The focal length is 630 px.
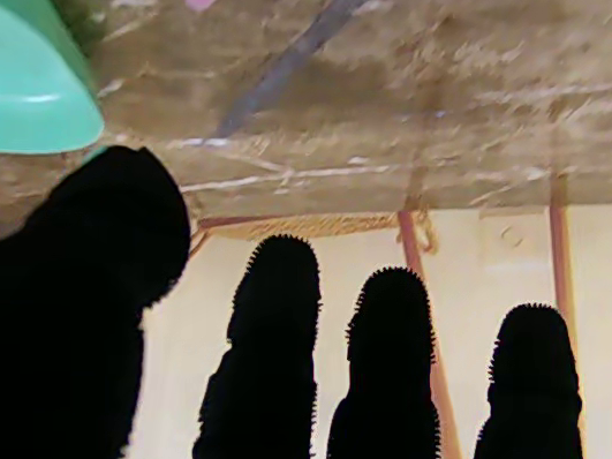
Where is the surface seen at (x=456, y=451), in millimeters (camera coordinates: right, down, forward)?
(78, 115, 319)

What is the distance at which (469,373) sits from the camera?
333 millimetres

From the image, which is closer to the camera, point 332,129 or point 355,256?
point 332,129

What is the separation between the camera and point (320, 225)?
16.06 inches

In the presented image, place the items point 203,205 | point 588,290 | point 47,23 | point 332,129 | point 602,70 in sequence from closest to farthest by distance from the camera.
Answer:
1. point 47,23
2. point 602,70
3. point 332,129
4. point 588,290
5. point 203,205

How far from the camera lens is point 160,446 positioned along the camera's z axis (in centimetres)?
36.5

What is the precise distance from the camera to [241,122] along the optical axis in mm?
275

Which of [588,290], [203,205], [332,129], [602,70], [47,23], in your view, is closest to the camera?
[47,23]

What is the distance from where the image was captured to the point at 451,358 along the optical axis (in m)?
0.340

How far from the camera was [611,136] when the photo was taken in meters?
0.266

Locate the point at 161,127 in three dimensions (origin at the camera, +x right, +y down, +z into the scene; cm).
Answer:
(-6.4, -4.6, 28.7)

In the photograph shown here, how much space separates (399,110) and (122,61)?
106 mm

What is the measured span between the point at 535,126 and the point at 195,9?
0.486 ft

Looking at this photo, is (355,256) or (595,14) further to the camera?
(355,256)

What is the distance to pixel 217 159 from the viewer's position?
0.328m

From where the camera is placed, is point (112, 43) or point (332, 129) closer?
point (112, 43)

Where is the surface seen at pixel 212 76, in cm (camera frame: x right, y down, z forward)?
(-3.4, -5.6, 23.4)

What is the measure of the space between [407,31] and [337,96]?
0.174ft

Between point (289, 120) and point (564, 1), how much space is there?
124 mm

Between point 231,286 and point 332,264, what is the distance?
65 millimetres

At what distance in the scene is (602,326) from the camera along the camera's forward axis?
0.329 m

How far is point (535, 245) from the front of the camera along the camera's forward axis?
1.173 ft

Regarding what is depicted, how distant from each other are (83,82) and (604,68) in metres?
0.170
